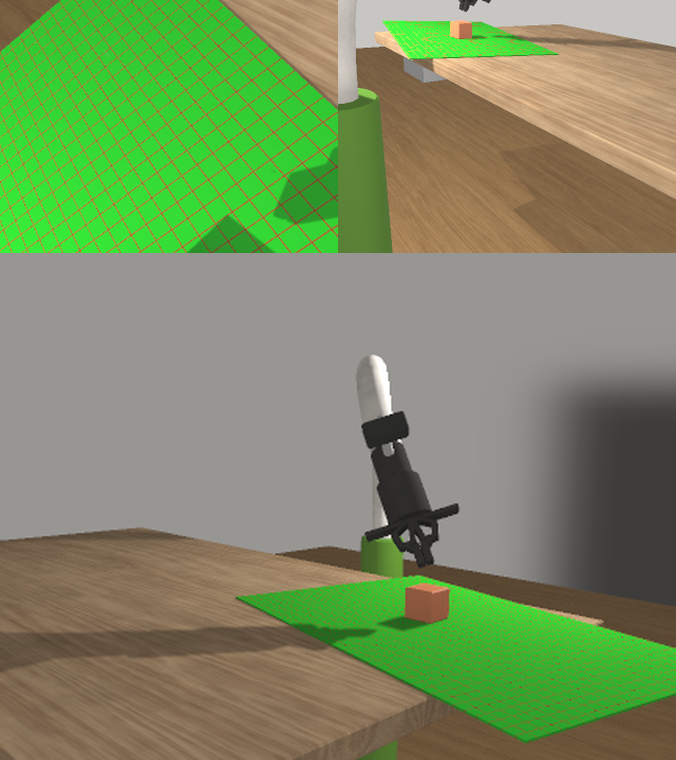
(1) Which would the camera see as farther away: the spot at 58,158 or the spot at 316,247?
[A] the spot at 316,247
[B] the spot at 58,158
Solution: [B]
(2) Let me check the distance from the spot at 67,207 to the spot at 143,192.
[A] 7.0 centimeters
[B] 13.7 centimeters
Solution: [A]
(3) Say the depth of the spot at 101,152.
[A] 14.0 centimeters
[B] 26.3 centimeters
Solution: [B]
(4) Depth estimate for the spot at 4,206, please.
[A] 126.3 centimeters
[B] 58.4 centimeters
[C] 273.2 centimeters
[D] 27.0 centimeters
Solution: [D]
